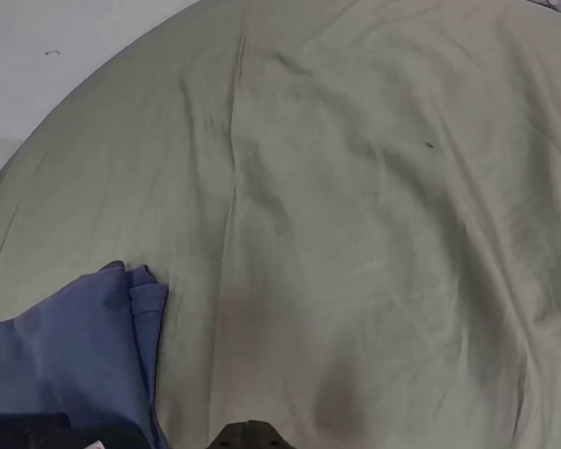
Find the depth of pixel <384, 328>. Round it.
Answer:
about 13 centimetres
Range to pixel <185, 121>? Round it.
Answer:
about 31 centimetres
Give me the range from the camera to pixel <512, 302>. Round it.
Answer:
about 12 centimetres
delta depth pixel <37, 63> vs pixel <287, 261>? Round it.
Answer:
about 60 centimetres
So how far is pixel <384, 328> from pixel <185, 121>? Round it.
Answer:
about 28 centimetres
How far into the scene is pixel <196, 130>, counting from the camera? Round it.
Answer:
about 29 centimetres
